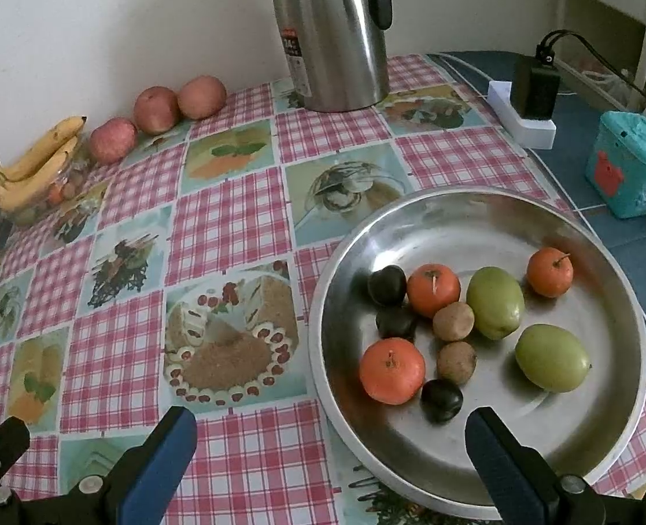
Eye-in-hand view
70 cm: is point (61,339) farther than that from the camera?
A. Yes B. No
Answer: B
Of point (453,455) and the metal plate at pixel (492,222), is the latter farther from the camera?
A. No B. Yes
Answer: B
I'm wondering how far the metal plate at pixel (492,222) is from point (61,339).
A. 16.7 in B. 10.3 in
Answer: A
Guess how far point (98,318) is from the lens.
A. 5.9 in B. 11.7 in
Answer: B
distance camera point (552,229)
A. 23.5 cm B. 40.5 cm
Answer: A
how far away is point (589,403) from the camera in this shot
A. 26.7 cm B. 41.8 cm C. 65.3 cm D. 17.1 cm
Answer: D
